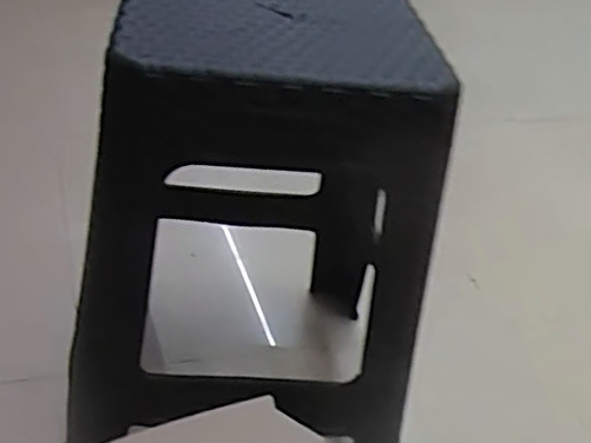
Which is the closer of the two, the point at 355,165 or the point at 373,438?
the point at 355,165

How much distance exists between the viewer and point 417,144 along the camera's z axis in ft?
1.961

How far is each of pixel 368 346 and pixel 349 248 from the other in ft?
1.141

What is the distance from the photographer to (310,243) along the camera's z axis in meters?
1.043

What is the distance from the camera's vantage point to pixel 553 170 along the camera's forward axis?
176.5 centimetres

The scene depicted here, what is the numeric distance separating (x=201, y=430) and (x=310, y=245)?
0.465 meters

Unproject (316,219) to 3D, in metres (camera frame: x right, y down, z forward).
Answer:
(0.029, -0.002, 1.012)

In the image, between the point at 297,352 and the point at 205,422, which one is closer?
the point at 205,422

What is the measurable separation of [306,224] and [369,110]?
0.445 m

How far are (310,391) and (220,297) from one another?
0.400 meters

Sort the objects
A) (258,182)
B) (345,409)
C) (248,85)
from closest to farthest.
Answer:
(248,85) < (345,409) < (258,182)

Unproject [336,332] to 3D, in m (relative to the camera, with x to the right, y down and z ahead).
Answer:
(0.056, 0.153, 1.012)

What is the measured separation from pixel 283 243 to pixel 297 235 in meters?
0.027

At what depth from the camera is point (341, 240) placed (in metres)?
1.035

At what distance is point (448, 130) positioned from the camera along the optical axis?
0.594 m

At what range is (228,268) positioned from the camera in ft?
3.581

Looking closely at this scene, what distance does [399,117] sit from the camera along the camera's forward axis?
0.583m

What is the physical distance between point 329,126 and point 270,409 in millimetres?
256

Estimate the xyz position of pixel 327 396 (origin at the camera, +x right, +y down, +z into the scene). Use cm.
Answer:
(3.1, 16.9, 70.8)

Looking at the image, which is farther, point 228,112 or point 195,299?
point 195,299

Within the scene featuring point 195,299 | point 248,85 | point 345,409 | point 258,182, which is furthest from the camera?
point 195,299

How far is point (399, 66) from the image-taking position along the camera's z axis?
2.003 feet

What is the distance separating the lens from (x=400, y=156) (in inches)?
23.88
